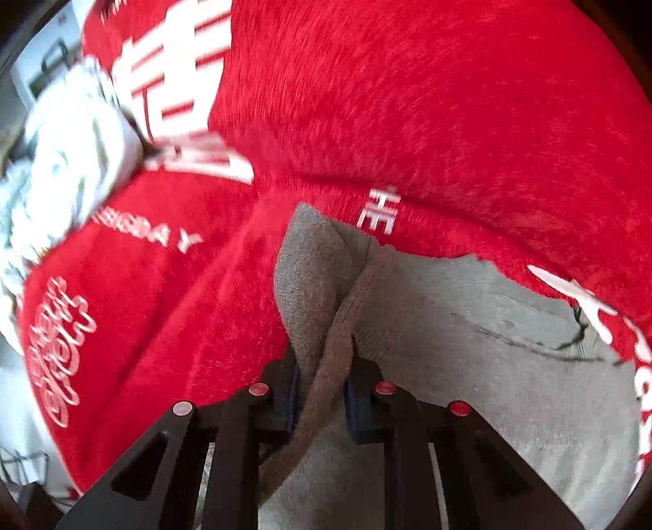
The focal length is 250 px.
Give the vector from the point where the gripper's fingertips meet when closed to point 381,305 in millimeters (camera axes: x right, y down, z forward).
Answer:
(34, -21, 11)

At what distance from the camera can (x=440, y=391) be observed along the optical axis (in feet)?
0.374

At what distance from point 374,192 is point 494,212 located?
0.374 feet

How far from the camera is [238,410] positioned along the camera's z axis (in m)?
0.065

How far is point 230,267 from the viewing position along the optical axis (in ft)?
0.651

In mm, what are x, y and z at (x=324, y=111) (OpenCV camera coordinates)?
(4, -133, 168)

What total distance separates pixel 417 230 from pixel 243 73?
22.5cm

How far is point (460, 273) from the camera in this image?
0.155m

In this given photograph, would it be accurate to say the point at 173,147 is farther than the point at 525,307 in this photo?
Yes

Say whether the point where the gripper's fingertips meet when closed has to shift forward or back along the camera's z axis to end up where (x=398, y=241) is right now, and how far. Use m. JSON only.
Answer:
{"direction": "forward", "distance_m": 0.065}

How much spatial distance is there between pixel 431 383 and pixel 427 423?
59 millimetres

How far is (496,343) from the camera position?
0.127 meters

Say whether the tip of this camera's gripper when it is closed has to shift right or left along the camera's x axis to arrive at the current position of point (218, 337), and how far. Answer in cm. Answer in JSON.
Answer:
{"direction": "left", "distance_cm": 7.1}

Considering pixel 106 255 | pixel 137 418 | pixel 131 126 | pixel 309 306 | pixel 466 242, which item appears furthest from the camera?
pixel 131 126

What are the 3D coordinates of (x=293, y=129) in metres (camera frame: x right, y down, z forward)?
(-0.024, -0.136, 0.199)

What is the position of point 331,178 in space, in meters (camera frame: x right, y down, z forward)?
(0.012, -0.100, 0.236)

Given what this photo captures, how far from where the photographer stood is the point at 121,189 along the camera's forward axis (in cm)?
28.1

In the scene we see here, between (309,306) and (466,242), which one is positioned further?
(466,242)

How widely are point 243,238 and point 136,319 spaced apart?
0.429 feet

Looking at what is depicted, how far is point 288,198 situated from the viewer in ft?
0.804

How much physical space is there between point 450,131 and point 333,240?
0.115 metres

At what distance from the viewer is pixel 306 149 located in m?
0.215

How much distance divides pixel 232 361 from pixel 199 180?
0.248m

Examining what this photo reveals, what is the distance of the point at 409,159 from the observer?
6.78 inches

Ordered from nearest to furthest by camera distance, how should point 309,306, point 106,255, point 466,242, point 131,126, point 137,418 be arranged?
point 309,306
point 137,418
point 466,242
point 106,255
point 131,126

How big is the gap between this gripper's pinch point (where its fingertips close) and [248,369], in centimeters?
5.2

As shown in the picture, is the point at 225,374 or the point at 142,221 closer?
the point at 225,374
